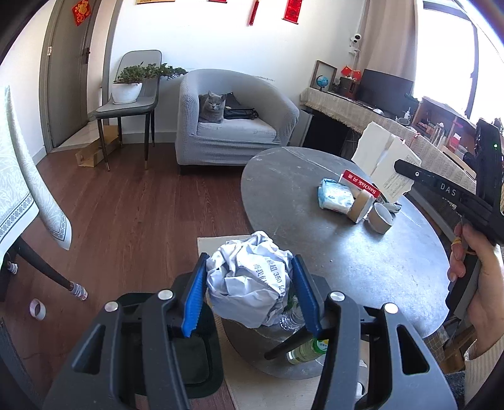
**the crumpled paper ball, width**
4.4cm

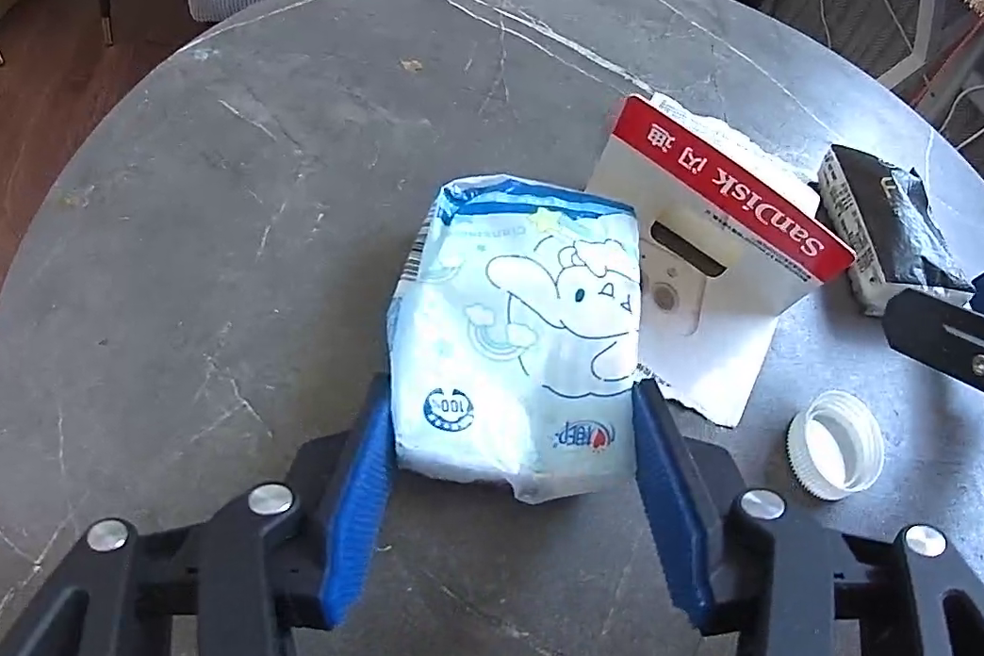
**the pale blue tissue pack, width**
5.5cm

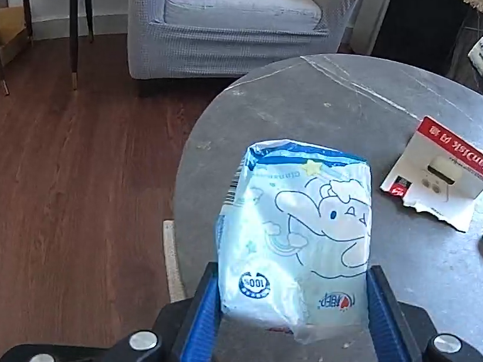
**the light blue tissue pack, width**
5.4cm

